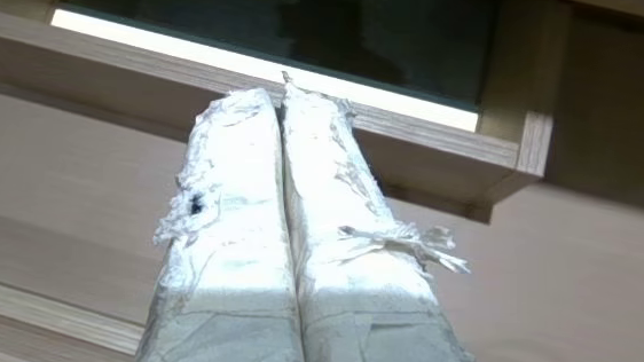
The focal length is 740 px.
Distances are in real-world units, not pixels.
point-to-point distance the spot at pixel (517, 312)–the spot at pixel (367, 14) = 28.0 centimetres
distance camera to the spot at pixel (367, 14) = 65.5 centimetres
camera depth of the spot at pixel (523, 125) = 54.5 centimetres
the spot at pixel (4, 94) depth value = 58.6 centimetres
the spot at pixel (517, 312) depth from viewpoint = 61.8 centimetres
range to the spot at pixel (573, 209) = 64.1 centimetres
